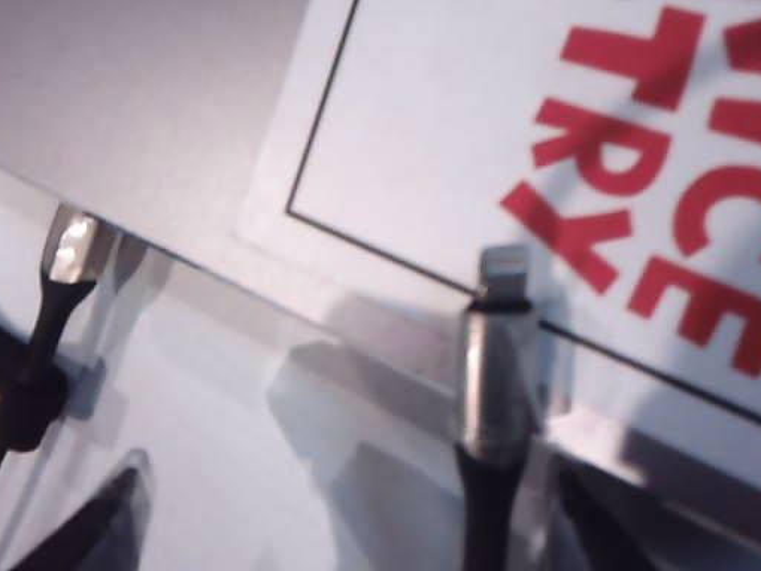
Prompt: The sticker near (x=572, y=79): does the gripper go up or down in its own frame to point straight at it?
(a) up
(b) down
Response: (a)

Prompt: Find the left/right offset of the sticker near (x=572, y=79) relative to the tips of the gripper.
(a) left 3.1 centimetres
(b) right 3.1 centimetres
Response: (b)

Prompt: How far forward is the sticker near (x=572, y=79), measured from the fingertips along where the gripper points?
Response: 2.2 centimetres

